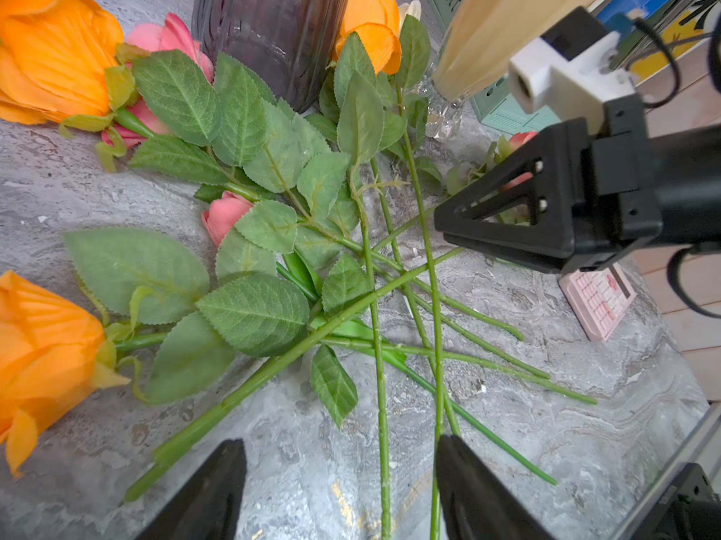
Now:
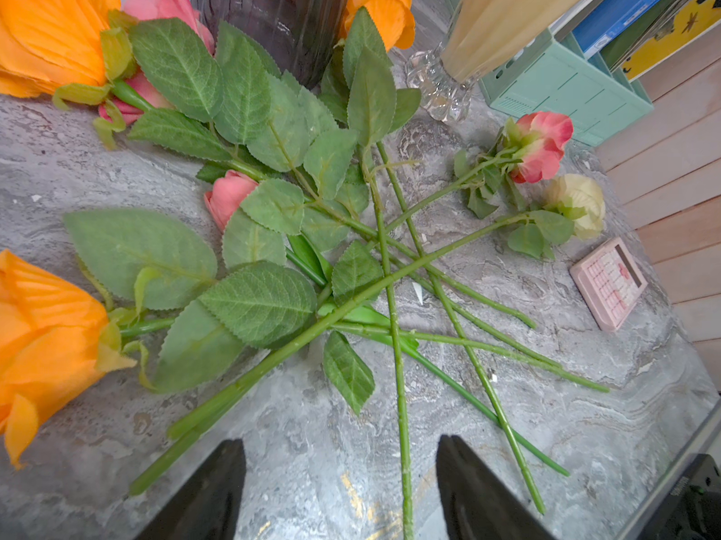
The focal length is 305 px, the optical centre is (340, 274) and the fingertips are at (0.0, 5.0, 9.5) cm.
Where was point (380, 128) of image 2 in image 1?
[368, 149]
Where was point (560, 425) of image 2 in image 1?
[549, 435]
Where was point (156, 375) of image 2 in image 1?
[150, 387]
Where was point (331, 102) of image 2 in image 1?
[323, 124]
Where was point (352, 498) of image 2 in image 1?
[342, 507]
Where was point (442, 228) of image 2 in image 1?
[433, 242]
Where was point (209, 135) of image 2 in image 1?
[206, 158]
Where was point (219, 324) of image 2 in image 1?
[213, 332]
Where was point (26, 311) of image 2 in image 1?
[29, 331]
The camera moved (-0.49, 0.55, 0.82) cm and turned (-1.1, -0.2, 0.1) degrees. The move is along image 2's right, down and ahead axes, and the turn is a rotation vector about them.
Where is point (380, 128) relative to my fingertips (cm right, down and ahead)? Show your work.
Same point in image 1: (368, 149)
Lens distortion: small
With the camera's turn undone = (368, 149) rotated by (1.1, 0.2, -0.1) degrees = (369, 142)
Shift in y = 142 - 128 = 14 px
Pixels from centre = 142 - 274 = -132 px
Depth = (focal length × move down - pixels from centre × move ahead) / shift = (305 × 0.55 - (-132) × 0.82) / 14 = (167.75 - (-108.24)) / 14 = 275.99 / 14 = 19.7 cm
Right of the camera ≈ 2.6 cm
Down from the camera ≈ -8.9 cm
From the fingertips = (right, down, depth) - fingertips = (2.6, -8.9, 19.7) - (0.0, 5.0, 9.5) = (2.6, -13.9, 10.2) cm
Would the fingertips close on that exact spot? no
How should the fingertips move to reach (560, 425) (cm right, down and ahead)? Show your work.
Same point in image 1: (549, 435)
Lens distortion: small, but non-square pixels can throw off triangulation
Estimated depth ≈ 26.6 cm
Right of the camera ≈ 19.3 cm
Down from the camera ≈ 12.4 cm
From the fingertips = (right, down, depth) - fingertips = (19.3, 12.4, 26.6) - (0.0, 5.0, 9.5) = (19.3, 7.4, 17.1) cm
Would the fingertips close on that exact spot? no
